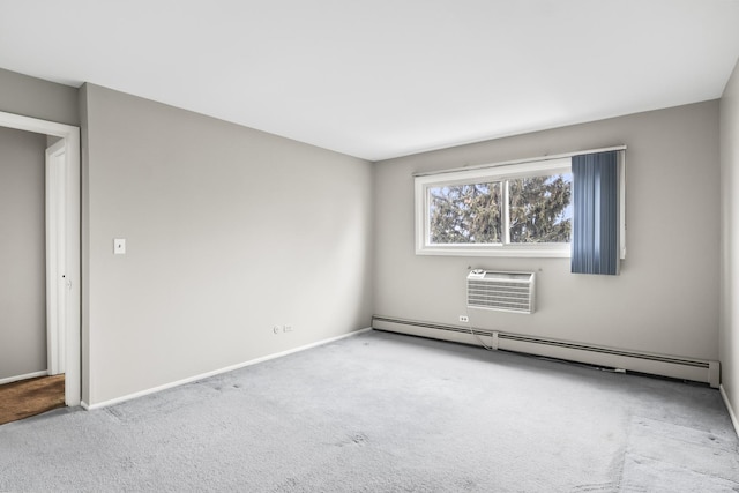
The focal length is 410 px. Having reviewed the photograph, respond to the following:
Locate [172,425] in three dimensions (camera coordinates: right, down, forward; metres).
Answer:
(-1.30, 1.18, 2.69)

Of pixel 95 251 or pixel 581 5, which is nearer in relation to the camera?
pixel 581 5

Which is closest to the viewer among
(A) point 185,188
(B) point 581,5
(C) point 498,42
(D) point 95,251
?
(B) point 581,5

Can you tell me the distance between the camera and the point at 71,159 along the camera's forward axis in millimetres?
2965

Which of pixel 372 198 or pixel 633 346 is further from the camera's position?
pixel 372 198

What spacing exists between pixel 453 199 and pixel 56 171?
4121 millimetres

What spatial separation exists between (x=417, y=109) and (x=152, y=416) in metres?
3.13

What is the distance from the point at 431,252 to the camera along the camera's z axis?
5098 mm

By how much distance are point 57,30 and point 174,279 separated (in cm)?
190

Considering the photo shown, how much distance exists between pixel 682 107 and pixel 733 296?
172 centimetres

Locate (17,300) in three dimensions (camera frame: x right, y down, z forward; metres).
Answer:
(-3.15, 0.49, 3.66)

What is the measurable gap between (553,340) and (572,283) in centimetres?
62

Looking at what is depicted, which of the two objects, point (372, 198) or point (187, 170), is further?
point (372, 198)

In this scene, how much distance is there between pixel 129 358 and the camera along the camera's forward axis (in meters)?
3.16

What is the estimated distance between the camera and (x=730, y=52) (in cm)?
252

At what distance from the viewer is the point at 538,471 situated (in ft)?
6.98

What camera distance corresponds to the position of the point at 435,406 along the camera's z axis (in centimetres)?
299

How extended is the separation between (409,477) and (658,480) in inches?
49.0

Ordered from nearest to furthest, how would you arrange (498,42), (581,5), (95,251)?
(581,5), (498,42), (95,251)

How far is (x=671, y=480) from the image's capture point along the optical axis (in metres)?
2.05

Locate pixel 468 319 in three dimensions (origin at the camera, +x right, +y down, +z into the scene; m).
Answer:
(1.16, 0.85, 4.80)

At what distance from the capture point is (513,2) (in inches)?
78.9

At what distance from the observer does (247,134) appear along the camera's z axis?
4020 mm
